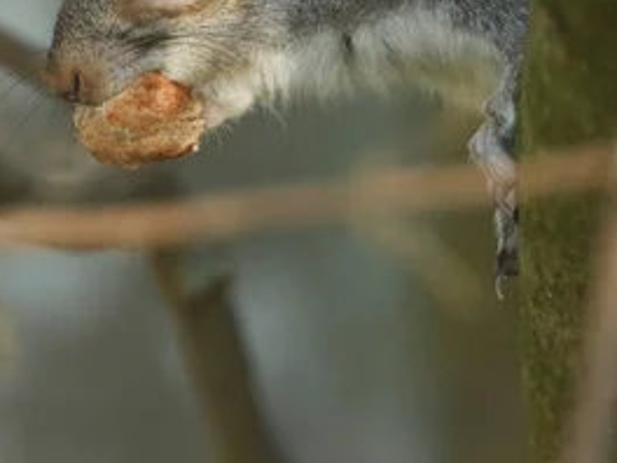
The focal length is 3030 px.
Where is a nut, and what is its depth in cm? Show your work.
Position in the image: (143, 122)
Edges: (78, 134), (202, 111)
Apparent size = √((202 - 78)² + (134 - 111)²) = 126 px
Actual size ≈ 2.4 cm
Depth = focal length · actual size / apparent size = 3030 · 2.4 / 126 = 57.7 cm
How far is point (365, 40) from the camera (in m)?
0.605
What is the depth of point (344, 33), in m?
0.606
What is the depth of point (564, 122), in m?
0.432
